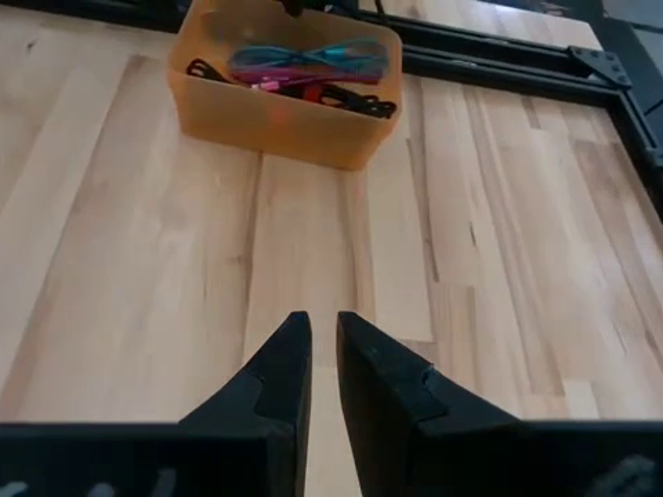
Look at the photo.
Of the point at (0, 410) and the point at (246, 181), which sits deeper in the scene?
That would be the point at (246, 181).
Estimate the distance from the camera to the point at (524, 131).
Roughly 490 millimeters from the viewpoint.
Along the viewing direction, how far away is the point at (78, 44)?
I'd estimate 403 millimeters.
